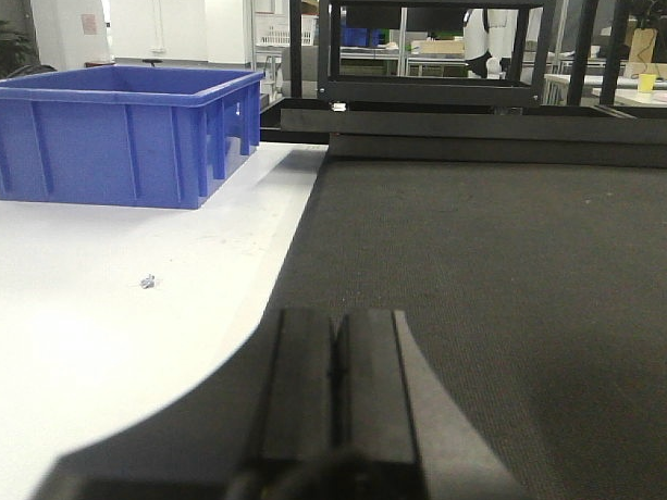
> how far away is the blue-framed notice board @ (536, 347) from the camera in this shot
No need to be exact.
I don't see a blue-framed notice board.
> Tell me if the spot at (547, 387) is nearer to the camera than 17 centimeters.
no
